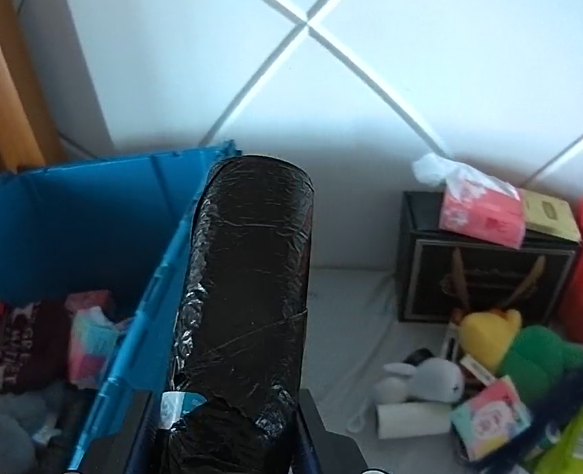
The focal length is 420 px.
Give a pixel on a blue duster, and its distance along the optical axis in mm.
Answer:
(573,399), 427 mm

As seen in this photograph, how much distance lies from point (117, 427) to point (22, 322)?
377 millimetres

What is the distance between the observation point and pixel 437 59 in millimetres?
545

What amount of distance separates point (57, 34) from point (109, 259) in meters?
0.404

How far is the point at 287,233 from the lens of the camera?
0.402 ft

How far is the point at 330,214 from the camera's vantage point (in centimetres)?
72.6

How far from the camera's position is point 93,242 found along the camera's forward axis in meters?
0.651

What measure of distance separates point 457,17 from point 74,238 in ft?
2.283

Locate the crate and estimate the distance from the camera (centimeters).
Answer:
(67, 228), 63.8 centimeters

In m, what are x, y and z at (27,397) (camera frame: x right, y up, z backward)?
(-0.307, -0.184, -0.396)

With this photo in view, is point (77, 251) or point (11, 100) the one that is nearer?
point (11, 100)

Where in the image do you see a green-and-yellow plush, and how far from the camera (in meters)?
(525,344), 0.498 meters

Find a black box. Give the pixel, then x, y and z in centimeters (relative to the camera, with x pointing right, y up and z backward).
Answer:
[477,269], at (27.2, -3.9, -56.9)

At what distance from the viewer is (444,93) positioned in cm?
57.3

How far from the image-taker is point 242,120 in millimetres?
642

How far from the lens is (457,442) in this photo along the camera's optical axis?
470 millimetres

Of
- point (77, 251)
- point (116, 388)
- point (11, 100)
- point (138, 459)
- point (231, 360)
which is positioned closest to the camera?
point (138, 459)

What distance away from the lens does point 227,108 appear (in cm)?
63.2

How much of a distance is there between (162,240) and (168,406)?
57.1 centimetres

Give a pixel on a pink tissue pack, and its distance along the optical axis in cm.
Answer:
[477,207], 51.2 cm

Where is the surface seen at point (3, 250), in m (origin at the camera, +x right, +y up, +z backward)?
(-0.448, -0.009, -0.550)

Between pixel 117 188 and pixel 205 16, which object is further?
pixel 117 188

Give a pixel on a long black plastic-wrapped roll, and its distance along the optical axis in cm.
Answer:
[238, 358], 9.9 cm
